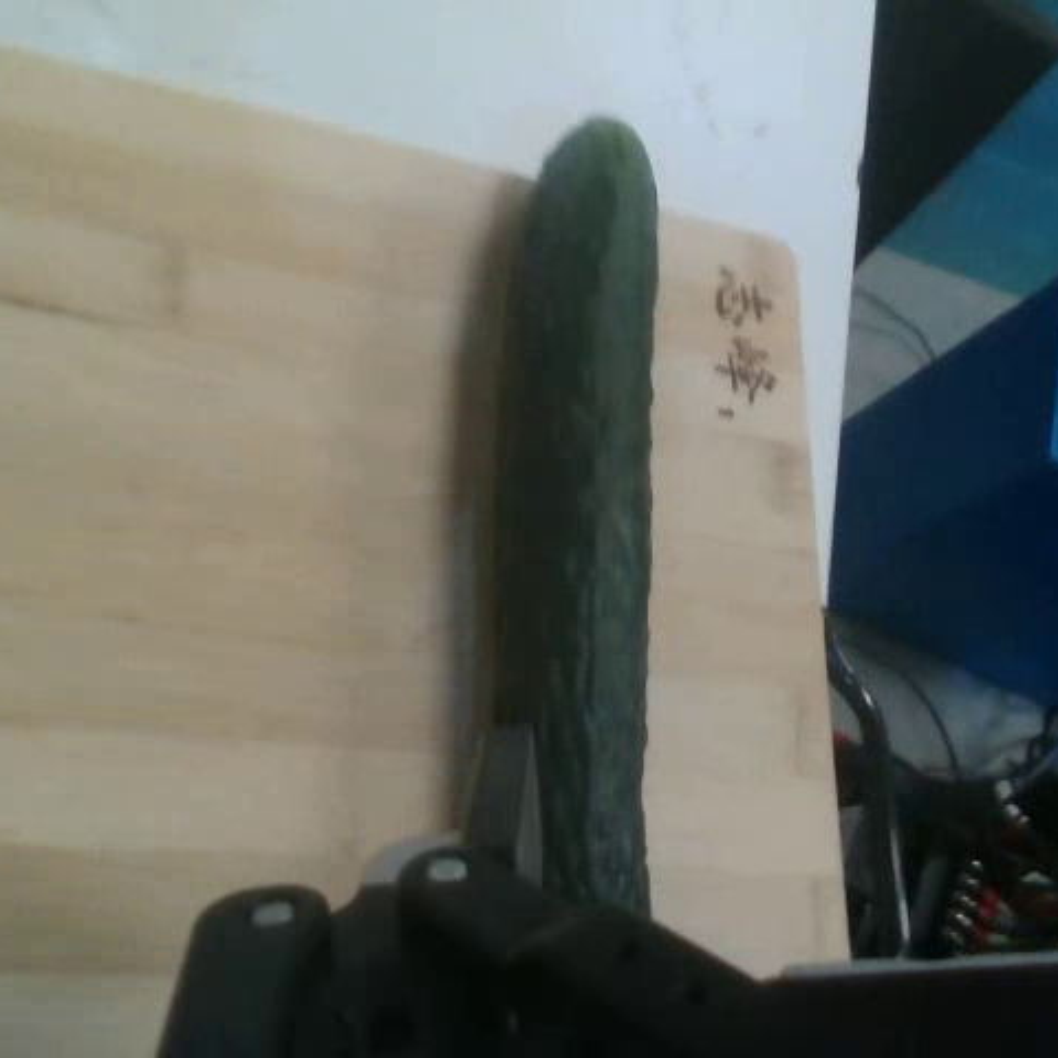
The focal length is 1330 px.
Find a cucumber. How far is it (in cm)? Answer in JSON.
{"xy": [574, 380], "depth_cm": 31.8}
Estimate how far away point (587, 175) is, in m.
0.344
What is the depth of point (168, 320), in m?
0.320
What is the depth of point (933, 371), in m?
0.963
